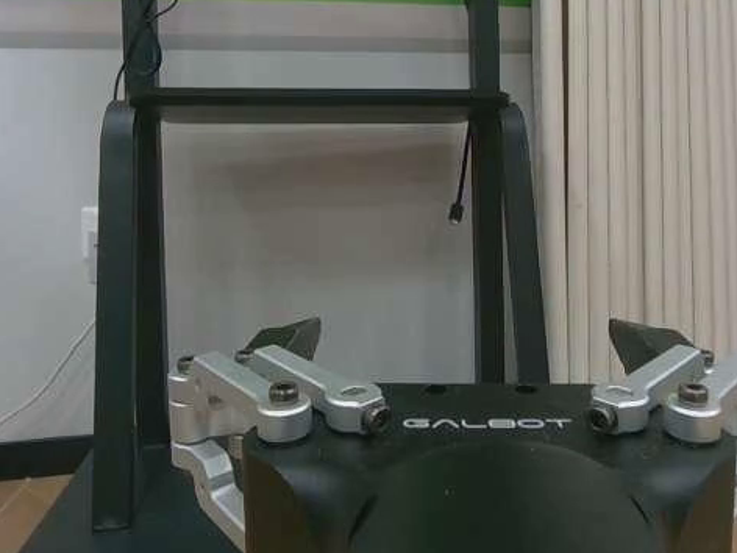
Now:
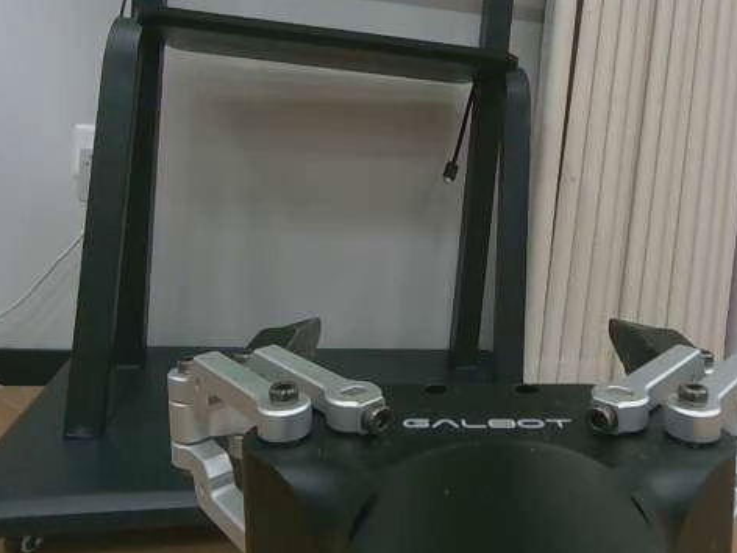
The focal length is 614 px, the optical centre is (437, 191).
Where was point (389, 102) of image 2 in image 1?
[388, 149]
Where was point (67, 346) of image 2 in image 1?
[90, 430]
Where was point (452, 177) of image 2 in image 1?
[458, 218]
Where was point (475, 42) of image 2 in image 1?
[466, 82]
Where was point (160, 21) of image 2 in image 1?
[152, 101]
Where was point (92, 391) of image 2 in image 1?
[117, 479]
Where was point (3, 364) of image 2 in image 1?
[30, 456]
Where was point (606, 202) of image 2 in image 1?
[617, 225]
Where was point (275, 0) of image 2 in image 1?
[265, 63]
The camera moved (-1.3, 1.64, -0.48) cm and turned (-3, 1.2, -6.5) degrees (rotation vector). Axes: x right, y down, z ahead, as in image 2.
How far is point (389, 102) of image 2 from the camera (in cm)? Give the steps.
Same point in image 1: (388, 149)
Lens distortion: small
Without the rotation = (388, 149) rotated by (3, -1.2, 6.5) degrees = (382, 110)
Shift in y = 110 − 102 = 8 px, too small to triangulate
Depth by eye ≈ 108.5 cm
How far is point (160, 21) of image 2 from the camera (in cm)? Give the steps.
Same point in image 1: (152, 101)
Lens distortion: small
Without the rotation = (152, 101) rotated by (3, -1.2, 6.5) degrees = (147, 34)
Shift in x = 147 − 160 = -13 px
Pixels from centre = 147 − 437 = -290 px
Depth = (focal length × move right − pixels from centre × move ahead) ÷ shift = (614 × (-1.3) − (-290) × (-0.48)) ÷ (-13) = (-798.2 − 139.2) ÷ (-13) = -937.4 ÷ (-13) = 72.1 cm
